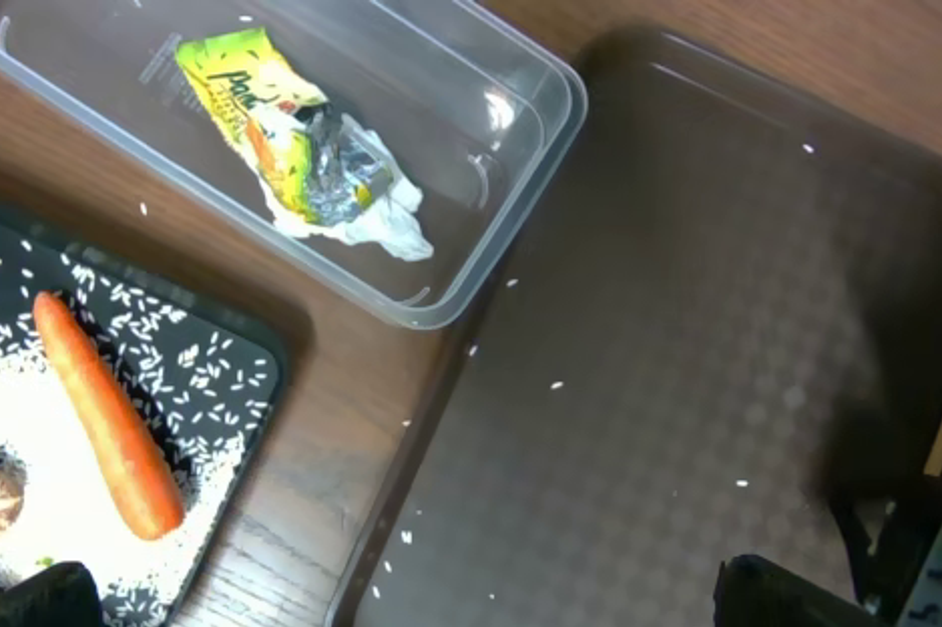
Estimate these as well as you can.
[INFO] the brown serving tray seen at (762, 262) left/right from fingers: 8.0 in to the right.
[INFO] remaining gripper advance to the brown serving tray seen at (762, 262): 11.4 in.
